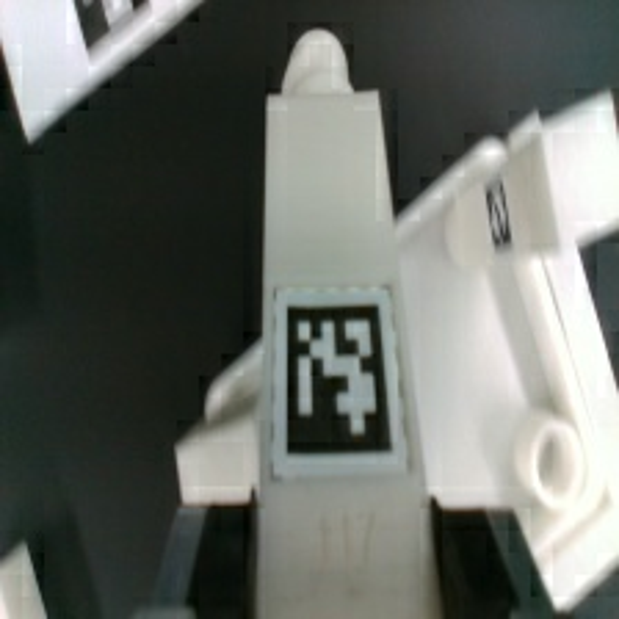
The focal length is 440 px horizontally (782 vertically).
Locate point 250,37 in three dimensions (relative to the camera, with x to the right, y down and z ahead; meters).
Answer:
(-0.046, -0.107, 0.312)

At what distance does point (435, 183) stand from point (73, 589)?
29.6cm

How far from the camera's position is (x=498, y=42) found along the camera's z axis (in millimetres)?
313

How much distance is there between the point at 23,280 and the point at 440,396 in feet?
0.961

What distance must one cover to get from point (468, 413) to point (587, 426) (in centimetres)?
7.2

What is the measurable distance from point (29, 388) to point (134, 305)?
78mm

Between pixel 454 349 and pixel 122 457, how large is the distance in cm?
23.2

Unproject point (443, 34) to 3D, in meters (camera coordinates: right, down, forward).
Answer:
(0.093, -0.109, 0.313)

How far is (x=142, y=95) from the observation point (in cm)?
30.9

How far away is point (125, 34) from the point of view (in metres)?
0.311

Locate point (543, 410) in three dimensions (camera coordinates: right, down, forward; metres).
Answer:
(0.157, 0.041, 0.301)

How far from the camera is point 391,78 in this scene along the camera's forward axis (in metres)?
0.311

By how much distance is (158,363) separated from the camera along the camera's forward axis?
0.996ft

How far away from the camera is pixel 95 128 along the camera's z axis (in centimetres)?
30.8

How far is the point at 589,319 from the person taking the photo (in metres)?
0.284

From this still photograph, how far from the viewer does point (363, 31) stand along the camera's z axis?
313 millimetres

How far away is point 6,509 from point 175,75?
0.204m

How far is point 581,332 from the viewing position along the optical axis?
28.1cm
